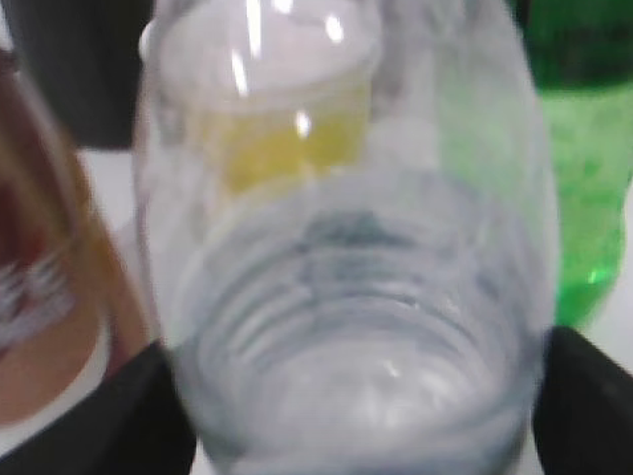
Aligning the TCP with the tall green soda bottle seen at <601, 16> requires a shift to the right.
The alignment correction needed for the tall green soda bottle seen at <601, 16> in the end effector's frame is 46mm to the right and 62mm up.
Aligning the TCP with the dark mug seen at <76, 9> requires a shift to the left.
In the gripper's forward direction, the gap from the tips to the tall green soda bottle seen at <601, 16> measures 33mm.
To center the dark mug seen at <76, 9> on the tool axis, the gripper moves 113mm to the left and 51mm up.
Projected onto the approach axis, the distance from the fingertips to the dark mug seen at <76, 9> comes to 180mm.
